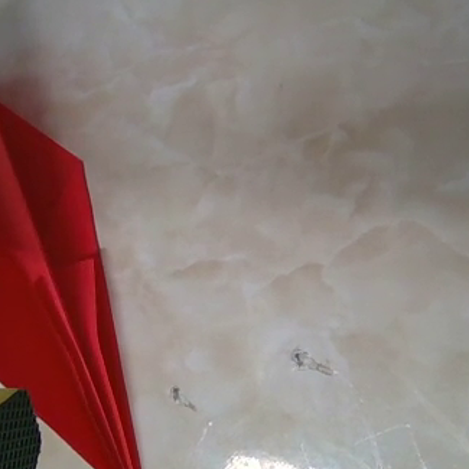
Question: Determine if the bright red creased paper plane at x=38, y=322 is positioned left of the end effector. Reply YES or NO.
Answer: YES

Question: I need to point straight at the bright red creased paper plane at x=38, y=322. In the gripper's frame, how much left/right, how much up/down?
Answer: left: 3.9 inches, then down: 2.8 inches

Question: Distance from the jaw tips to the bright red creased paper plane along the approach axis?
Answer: 4.6 inches

